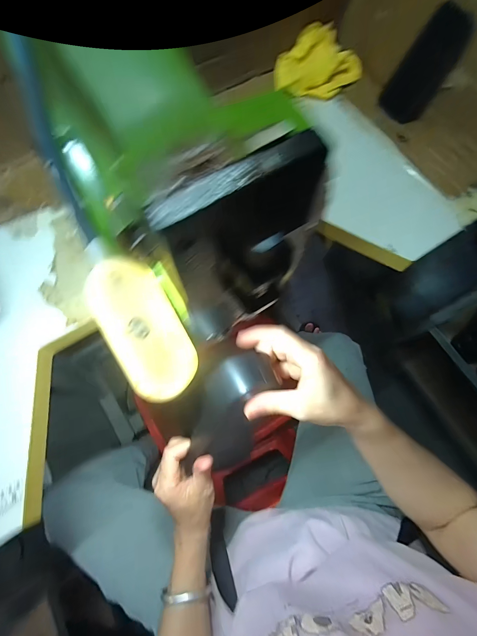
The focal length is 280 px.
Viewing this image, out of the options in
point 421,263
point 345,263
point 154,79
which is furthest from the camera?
point 421,263

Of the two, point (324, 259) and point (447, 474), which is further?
point (324, 259)

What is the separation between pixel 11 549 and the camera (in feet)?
2.69

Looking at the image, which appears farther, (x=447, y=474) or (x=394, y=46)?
(x=394, y=46)

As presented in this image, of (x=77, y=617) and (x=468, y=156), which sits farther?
(x=77, y=617)

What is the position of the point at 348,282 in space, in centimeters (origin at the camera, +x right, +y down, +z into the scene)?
(48.6, -15.8, 125.0)

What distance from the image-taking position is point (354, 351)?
654 millimetres

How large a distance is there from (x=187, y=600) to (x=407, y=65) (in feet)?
3.06

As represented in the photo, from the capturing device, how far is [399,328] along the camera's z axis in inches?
46.65

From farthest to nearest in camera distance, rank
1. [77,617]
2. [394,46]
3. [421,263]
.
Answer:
[421,263], [77,617], [394,46]

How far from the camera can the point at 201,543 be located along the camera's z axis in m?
0.34

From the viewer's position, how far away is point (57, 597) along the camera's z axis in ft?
2.03

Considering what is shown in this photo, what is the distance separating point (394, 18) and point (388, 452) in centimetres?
80.0

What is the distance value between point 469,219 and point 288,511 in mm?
592

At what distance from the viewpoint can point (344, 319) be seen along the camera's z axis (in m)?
1.27

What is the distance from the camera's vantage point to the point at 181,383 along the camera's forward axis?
0.15 metres

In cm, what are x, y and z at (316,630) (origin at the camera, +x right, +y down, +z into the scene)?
(6.3, 25.0, 22.7)

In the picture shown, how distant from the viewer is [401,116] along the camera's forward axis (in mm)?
601

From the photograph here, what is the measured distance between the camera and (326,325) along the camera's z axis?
132.0 cm

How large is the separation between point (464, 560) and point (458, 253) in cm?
145.6

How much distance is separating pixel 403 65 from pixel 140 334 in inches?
29.60

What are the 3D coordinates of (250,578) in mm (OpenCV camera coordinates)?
(15, 327, 356)

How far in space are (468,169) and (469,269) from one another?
0.99 m
